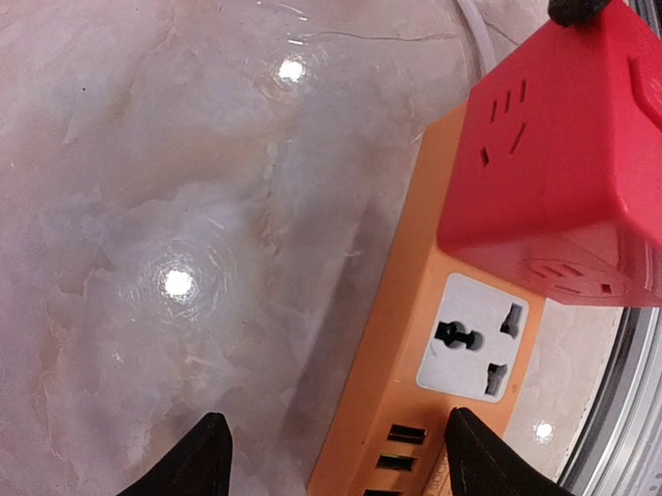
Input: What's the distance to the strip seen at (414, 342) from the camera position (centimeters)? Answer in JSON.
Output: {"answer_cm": 9.4}
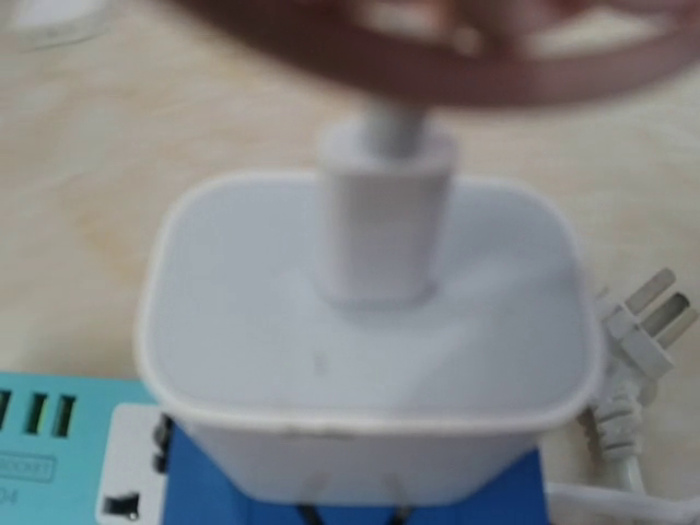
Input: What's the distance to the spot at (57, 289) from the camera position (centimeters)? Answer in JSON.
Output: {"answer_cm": 20.4}
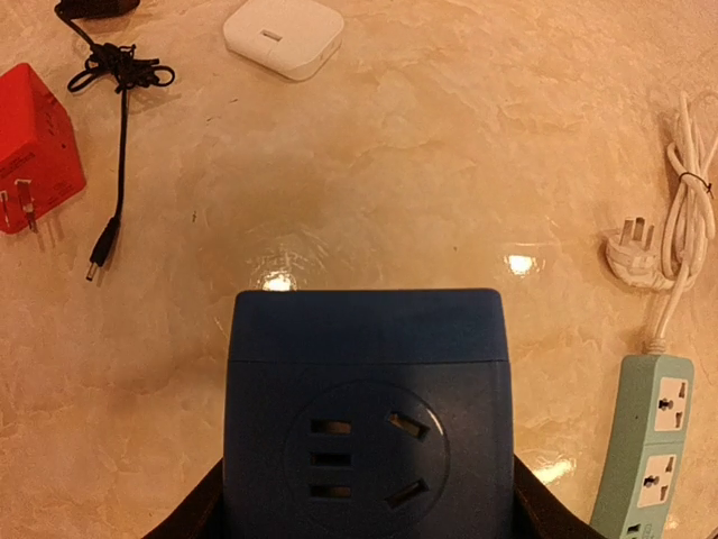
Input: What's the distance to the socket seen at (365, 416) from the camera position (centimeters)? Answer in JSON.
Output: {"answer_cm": 7.2}
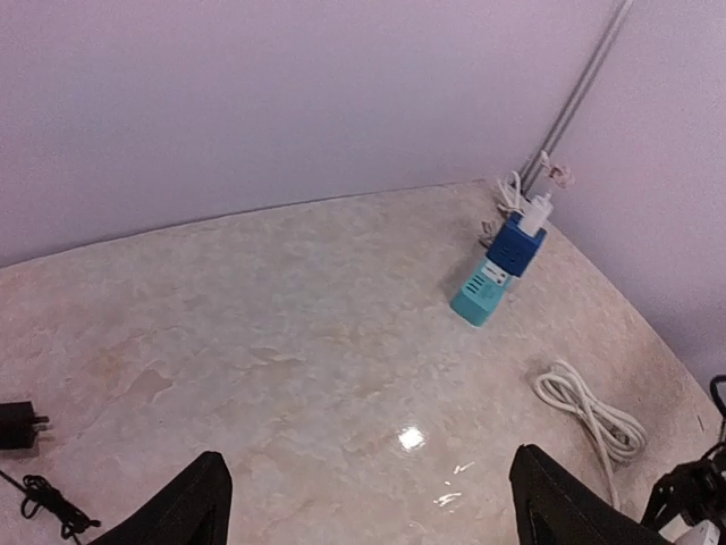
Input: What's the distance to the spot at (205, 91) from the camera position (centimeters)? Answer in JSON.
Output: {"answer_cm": 35.5}
